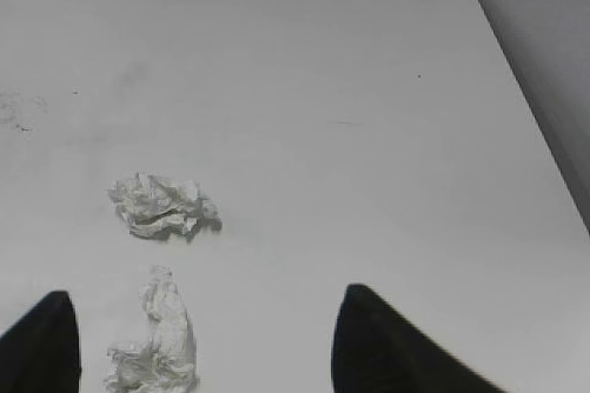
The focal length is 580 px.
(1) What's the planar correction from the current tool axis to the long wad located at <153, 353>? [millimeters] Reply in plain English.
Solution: It's 27 mm left and 117 mm down in the gripper's frame.
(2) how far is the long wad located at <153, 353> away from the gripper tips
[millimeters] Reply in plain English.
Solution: About 188 mm straight-line.
